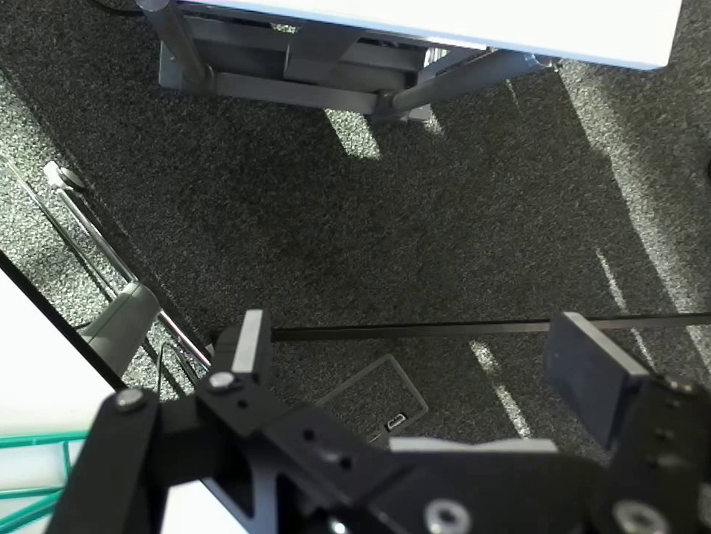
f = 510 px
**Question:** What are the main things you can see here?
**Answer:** gripper, carpet, white tabletops, metal legs, green item

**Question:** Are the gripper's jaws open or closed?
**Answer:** open

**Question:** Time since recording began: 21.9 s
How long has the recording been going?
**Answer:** The recording has been going for 21.9 seconds.

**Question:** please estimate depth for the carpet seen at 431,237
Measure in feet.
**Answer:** Close to 4.4 feet.

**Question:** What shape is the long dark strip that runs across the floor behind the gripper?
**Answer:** It is a long, thin, straight bar.

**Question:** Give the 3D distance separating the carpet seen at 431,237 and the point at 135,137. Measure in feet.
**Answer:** It comes to 2.5 feet.

